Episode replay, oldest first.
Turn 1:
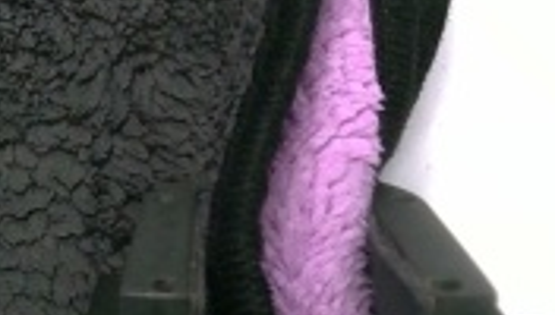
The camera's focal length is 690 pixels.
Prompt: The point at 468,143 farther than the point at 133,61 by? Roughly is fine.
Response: 0.02 m

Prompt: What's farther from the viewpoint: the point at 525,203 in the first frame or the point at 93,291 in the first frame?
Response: the point at 525,203 in the first frame

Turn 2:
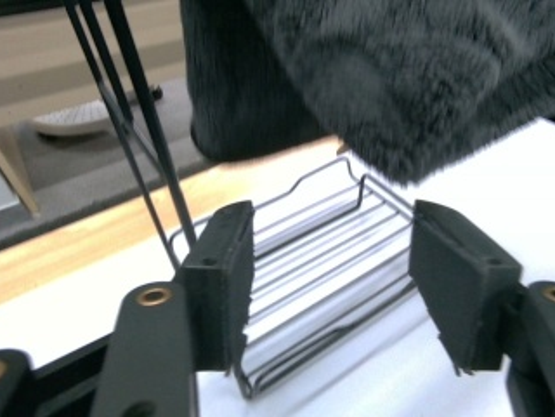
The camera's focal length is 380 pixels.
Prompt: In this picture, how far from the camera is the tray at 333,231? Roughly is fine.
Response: 0.37 m

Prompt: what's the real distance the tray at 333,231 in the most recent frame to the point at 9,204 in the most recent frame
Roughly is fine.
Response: 1.30 m

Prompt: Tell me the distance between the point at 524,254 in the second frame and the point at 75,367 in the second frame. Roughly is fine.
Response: 0.39 m

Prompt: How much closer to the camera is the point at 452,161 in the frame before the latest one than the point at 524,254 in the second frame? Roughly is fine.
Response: 0.22 m

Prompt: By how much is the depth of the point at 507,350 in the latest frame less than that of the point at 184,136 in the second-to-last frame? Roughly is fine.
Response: 0.03 m

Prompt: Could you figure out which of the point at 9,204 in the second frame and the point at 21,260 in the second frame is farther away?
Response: the point at 9,204 in the second frame

